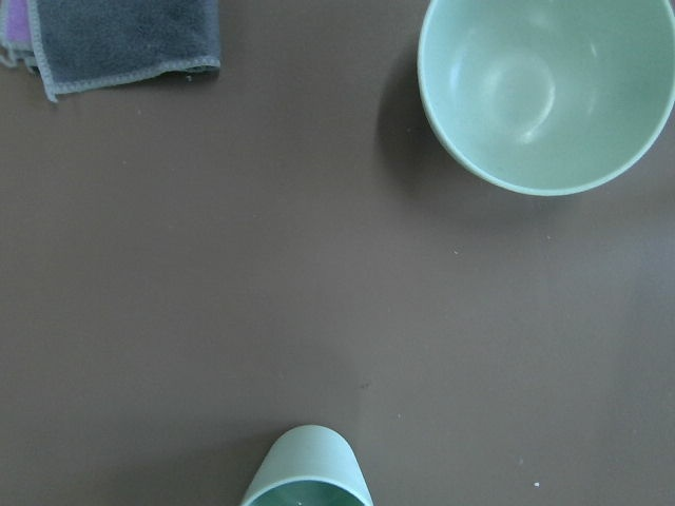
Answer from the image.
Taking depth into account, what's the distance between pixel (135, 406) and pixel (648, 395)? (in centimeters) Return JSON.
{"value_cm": 32.9}
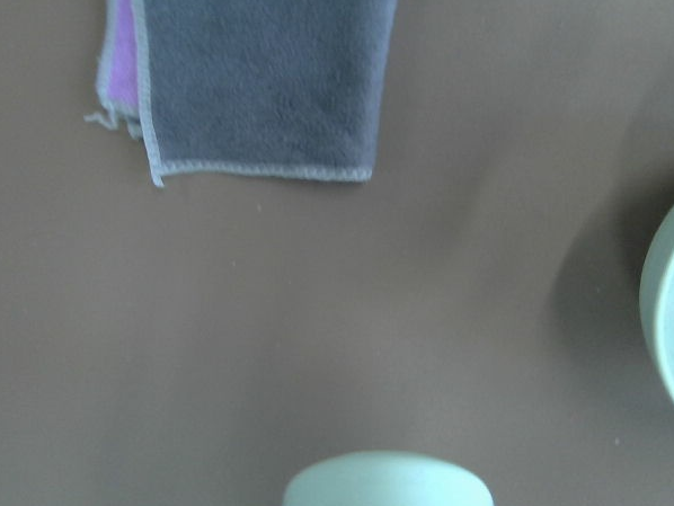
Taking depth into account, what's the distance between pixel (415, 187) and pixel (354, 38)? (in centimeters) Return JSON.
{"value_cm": 7.1}
